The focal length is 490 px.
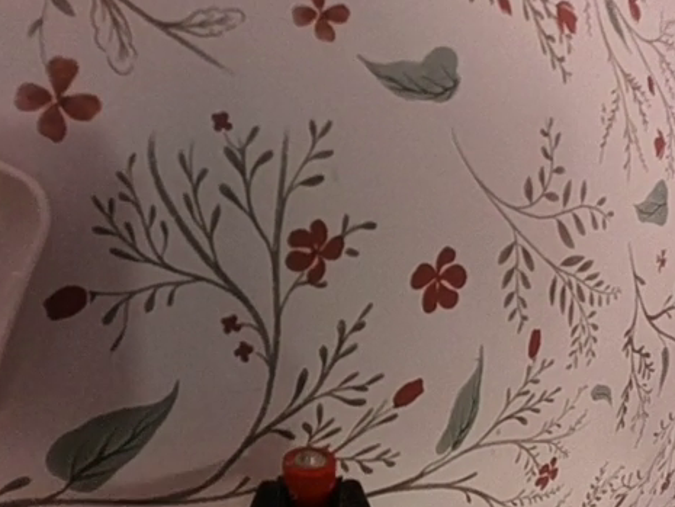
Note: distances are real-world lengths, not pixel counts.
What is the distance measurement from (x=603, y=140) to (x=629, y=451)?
15.6cm

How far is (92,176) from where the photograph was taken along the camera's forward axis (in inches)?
3.08

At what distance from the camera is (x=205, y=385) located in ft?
0.31

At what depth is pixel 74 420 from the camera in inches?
3.24

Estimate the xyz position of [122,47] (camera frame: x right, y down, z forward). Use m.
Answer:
(-0.038, -0.037, 0.077)

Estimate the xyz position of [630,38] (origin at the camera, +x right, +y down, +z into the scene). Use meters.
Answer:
(0.112, -0.080, 0.154)

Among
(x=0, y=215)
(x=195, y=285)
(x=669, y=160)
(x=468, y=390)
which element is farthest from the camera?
(x=669, y=160)

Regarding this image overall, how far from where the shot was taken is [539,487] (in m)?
0.17

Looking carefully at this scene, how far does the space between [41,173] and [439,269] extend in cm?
9.0

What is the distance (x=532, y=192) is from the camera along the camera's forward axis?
133 mm

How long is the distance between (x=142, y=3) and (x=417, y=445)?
4.83 inches

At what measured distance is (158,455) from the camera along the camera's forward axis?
92 mm

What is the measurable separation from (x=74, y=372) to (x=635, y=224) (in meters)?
0.19

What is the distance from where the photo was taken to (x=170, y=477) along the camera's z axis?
94mm

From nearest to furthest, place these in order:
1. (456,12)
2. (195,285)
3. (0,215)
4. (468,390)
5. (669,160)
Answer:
1. (0,215)
2. (195,285)
3. (456,12)
4. (468,390)
5. (669,160)

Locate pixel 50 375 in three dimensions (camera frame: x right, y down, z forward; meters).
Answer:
(-0.053, 0.023, 0.079)

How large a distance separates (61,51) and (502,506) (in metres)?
0.18

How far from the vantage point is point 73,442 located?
8.3 centimetres

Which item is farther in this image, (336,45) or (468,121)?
(468,121)

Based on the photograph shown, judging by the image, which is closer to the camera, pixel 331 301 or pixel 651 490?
pixel 331 301

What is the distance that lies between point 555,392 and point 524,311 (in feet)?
0.13

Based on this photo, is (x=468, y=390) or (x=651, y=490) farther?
(x=651, y=490)

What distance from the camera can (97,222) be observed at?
8.0cm
